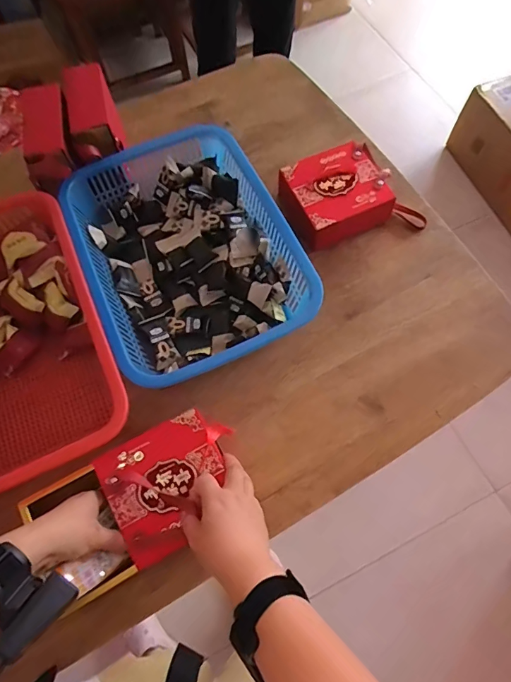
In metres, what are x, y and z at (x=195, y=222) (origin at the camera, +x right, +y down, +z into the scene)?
(-0.093, -0.182, 0.654)

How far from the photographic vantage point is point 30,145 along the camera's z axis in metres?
0.63

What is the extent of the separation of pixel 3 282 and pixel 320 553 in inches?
39.57

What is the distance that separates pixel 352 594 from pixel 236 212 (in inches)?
40.30

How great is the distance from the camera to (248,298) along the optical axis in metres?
0.60

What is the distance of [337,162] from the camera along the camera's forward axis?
675 mm

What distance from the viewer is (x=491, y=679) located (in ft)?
3.35

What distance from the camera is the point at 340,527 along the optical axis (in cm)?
116.9

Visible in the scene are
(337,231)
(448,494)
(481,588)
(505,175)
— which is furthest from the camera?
(505,175)

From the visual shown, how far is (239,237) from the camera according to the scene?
2.023ft

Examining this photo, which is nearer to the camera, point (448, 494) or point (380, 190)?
point (380, 190)

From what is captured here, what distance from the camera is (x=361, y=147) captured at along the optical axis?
0.68m

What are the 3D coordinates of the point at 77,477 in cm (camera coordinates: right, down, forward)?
(-20.7, 15.9, 49.4)

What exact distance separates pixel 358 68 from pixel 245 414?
1879 mm

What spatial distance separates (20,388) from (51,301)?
5.36 inches

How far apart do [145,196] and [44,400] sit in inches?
14.11

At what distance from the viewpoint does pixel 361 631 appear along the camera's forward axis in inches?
42.40

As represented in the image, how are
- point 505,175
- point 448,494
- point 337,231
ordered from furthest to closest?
point 505,175
point 448,494
point 337,231

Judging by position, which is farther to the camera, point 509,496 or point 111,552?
point 509,496

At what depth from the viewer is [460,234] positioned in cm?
174.0

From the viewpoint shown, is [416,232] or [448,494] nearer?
[416,232]

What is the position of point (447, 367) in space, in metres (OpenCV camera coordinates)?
(0.273, 0.038, 0.604)

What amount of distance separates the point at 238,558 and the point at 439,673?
999 millimetres
